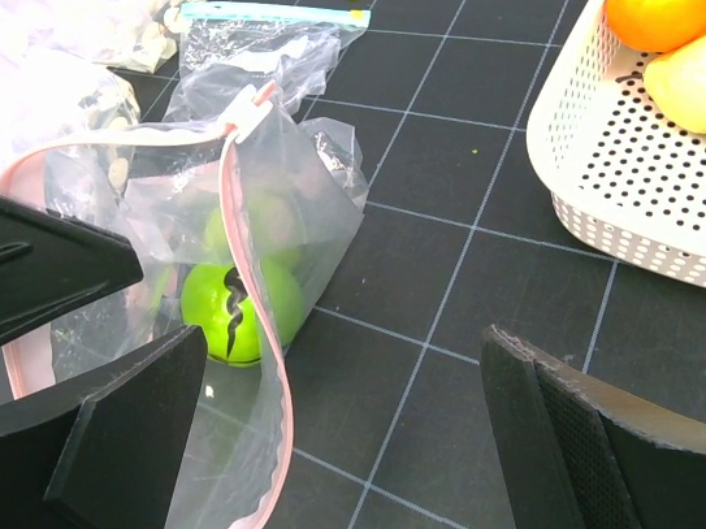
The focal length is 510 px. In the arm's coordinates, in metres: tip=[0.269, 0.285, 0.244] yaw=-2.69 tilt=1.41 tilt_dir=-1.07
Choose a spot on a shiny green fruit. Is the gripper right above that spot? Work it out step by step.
Shiny green fruit: at (215, 303)
Spot straight below the gripper: (440, 475)
Error right in the picture ≈ -0.118 m
Error up in the picture ≈ 0.088 m
Picture right, in the arm's axes = (cos(yaw), sin(yaw)) = (cos(-2.69), sin(-2.69)) = (-0.900, -0.436)
Picture up, in the arm's axes = (-sin(yaw), cos(yaw)) = (0.436, -0.900)
Move = error right · picture right + error up · picture up = -0.118 · (-0.900, -0.436) + 0.088 · (0.436, -0.900) = (0.145, -0.028) m
New position = tip + move = (0.269, 0.285) + (0.145, -0.028) = (0.414, 0.257) m
Length of the move = √(0.145² + (-0.028)²) = 0.148 m
Lined up (within 0.02 m)? 0.148 ≥ 0.02, so no
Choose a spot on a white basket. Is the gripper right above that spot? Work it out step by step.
White basket: at (640, 193)
Spot straight below the gripper: (440, 475)
Error right in the picture ≈ 0.170 m
Error up in the picture ≈ 0.197 m
Picture right, in the arm's axes = (cos(yaw), sin(yaw)) = (cos(-2.69), sin(-2.69)) = (-0.900, -0.436)
Picture up, in the arm's axes = (-sin(yaw), cos(yaw)) = (0.436, -0.900)
Move = error right · picture right + error up · picture up = 0.170 · (-0.900, -0.436) + 0.197 · (0.436, -0.900) = (-0.067, -0.251) m
New position = tip + move = (0.269, 0.285) + (-0.067, -0.251) = (0.202, 0.034) m
Length of the move = √((-0.067)² + (-0.251)²) = 0.260 m
Lined up (within 0.02 m)? 0.260 ≥ 0.02, so no
